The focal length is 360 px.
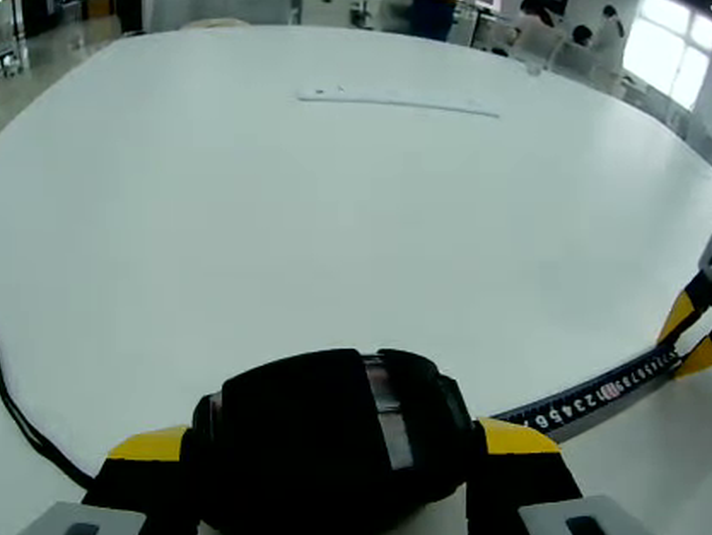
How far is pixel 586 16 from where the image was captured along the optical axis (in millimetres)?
3892

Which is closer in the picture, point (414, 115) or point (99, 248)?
point (99, 248)

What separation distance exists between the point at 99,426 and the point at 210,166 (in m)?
0.219

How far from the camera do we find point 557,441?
154mm

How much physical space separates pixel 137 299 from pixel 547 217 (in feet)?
1.095

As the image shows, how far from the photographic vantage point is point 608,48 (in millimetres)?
2754

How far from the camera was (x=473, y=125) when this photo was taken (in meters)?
0.433

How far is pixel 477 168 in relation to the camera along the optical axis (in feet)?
1.126

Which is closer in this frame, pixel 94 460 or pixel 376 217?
pixel 94 460

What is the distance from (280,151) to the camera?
306 millimetres

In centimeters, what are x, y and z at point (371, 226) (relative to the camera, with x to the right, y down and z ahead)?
(1.1, -2.8, 25.2)

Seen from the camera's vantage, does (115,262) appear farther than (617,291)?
No

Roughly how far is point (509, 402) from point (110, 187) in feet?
1.051

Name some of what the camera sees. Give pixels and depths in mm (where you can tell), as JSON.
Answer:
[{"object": "case", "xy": [328, 441], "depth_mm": 70}, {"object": "strap", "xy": [16, 414]}]

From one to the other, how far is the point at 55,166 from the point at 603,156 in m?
0.753

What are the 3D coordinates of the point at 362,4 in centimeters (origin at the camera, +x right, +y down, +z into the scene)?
(7.2, -226.3, 253.1)

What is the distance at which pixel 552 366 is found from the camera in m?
0.190

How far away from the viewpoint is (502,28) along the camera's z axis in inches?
107.50
